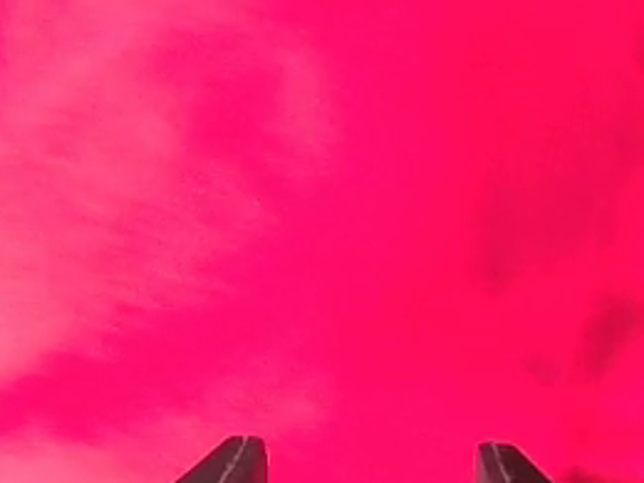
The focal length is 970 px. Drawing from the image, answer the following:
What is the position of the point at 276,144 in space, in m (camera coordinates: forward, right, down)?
(0.178, -0.008, -0.017)

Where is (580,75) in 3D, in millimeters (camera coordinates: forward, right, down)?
(157, 42, -26)

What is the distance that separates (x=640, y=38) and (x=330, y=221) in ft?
0.200

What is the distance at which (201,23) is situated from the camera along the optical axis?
17.8 centimetres

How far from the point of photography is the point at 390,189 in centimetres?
17.2

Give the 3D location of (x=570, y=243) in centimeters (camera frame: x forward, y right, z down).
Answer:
(16.2, 4.2, 0.1)

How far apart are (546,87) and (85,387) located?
10.8 cm

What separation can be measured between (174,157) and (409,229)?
0.047m

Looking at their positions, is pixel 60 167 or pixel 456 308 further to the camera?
pixel 60 167

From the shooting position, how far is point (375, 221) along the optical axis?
174 millimetres

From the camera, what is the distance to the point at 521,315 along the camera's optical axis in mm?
168

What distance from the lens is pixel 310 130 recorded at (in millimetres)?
175

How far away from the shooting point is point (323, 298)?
18.0cm

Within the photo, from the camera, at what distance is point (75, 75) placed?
19.0cm

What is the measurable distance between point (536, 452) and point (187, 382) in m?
0.070

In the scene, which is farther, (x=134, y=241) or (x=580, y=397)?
(x=134, y=241)

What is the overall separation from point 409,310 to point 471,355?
0.014 metres

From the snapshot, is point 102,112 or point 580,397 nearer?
point 580,397

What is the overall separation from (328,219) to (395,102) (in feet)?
0.079

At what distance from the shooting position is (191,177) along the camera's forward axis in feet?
0.606

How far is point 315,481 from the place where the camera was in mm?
184
